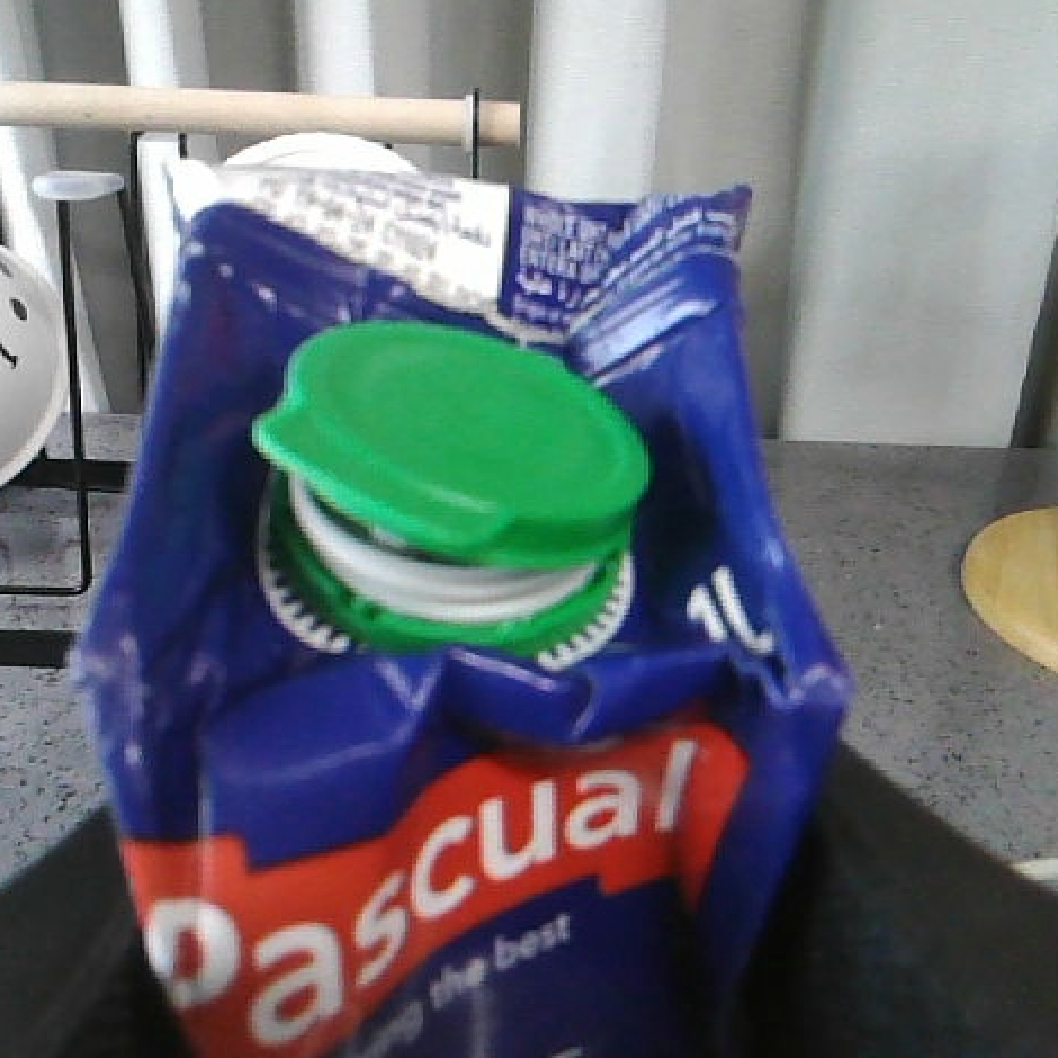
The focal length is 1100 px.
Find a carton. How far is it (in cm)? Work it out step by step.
Pixel: (473, 723)
Edge pixels: (93, 608), (813, 608)
Size in pixels = 813 - 93 = 720 px
True size: about 4.6 cm
Depth = focal length * true size / size in pixels = 1100 * 4.6 / 720 = 7.0 cm
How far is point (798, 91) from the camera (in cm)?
50.3
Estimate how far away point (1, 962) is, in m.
0.067
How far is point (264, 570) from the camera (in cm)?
7.6
